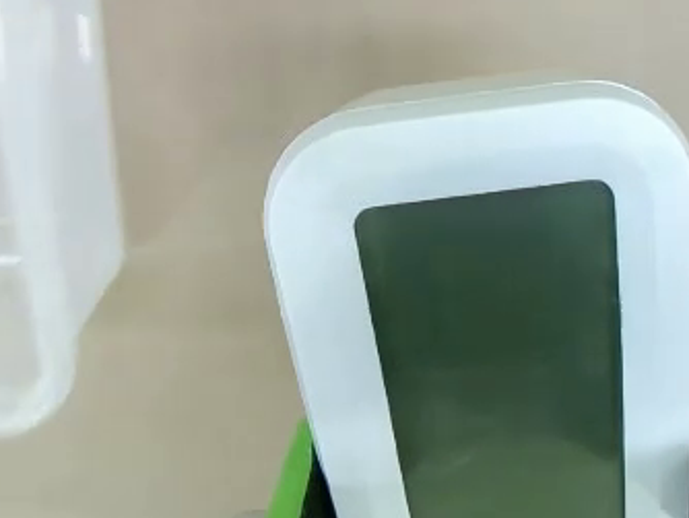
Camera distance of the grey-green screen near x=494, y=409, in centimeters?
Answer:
11.6 centimeters
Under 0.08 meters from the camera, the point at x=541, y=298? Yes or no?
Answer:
no
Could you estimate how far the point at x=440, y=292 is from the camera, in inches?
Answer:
4.4 inches
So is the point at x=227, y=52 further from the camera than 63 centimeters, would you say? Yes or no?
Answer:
no
